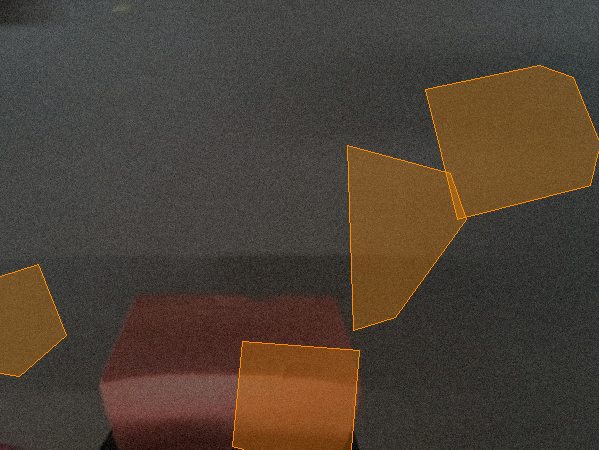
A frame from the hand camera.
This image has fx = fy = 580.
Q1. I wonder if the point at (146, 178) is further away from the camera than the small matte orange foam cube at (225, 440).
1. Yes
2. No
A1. 1

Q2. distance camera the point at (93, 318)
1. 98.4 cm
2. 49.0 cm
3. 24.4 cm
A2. 3

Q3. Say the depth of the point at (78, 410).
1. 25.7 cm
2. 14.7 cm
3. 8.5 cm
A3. 1

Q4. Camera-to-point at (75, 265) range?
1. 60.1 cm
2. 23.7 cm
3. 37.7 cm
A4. 2

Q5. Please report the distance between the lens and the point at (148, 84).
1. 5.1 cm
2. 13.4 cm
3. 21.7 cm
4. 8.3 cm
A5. 3

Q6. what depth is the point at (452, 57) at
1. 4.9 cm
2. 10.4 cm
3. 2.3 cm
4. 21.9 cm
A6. 4

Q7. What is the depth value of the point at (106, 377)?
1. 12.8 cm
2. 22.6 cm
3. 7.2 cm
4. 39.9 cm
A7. 1

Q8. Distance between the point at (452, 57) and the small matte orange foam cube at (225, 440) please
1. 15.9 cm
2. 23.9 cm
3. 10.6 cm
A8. 1

